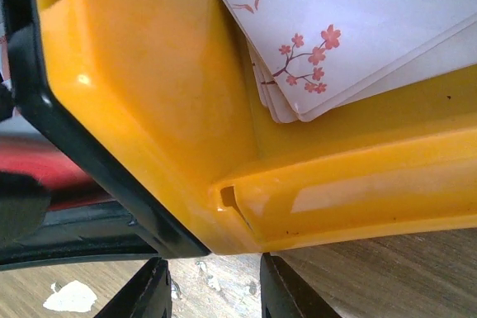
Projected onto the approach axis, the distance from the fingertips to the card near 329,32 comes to 2.7 cm.
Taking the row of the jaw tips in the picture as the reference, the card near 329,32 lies above it.
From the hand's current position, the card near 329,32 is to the right.
